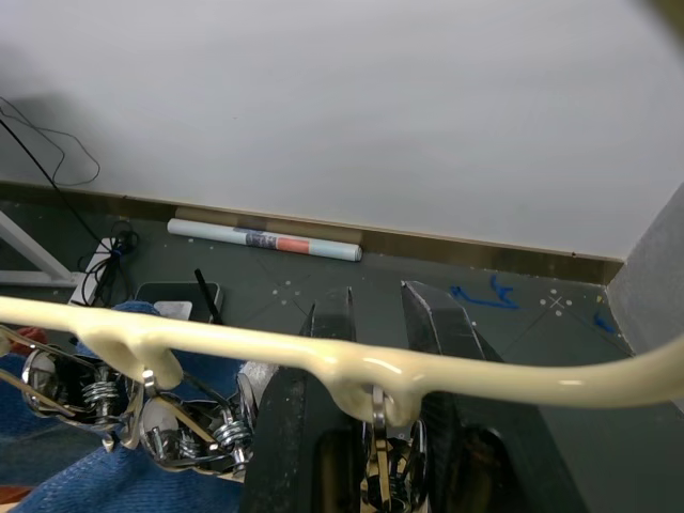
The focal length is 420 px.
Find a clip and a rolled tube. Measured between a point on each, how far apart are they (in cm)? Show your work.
Clip: at (379, 449), depth: about 6.9 cm
Rolled tube: at (264, 239), depth: about 119.7 cm
Difference in the image plane: about 24.4 cm
Depth difference = 119.7 - 6.9 = 112.8 cm
Total distance = sqrt(difference in the image plane^2 + depth difference^2) = sqrt(24.4^2 + 112.8^2) = 115.4 cm
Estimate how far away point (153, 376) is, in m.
0.07
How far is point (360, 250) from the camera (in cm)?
116.3
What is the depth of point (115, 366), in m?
0.07
